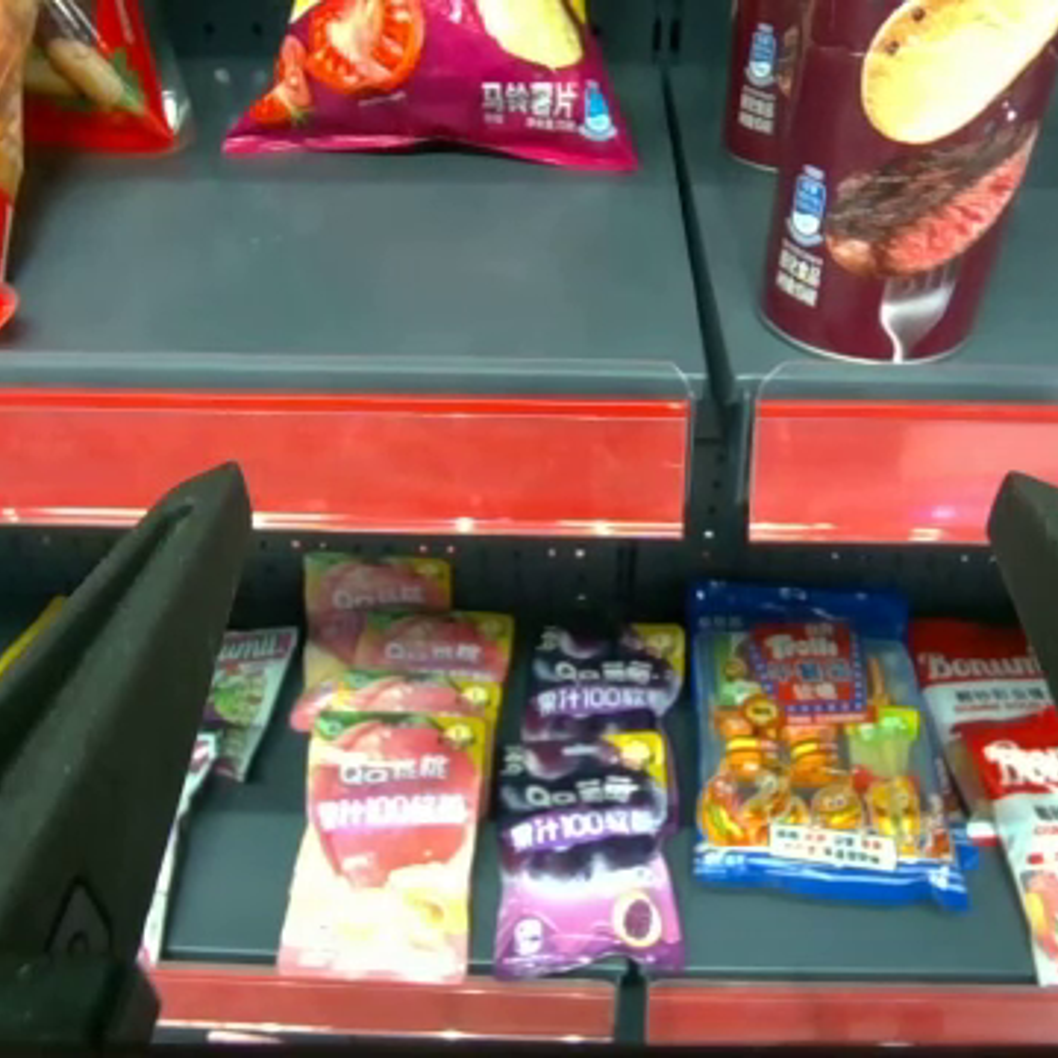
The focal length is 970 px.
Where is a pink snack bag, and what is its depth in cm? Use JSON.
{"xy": [401, 72], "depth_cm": 36.7}
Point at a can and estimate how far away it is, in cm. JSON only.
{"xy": [924, 72], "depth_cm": 23.2}
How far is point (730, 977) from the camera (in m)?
0.548
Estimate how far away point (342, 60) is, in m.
0.367
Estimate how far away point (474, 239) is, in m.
0.342
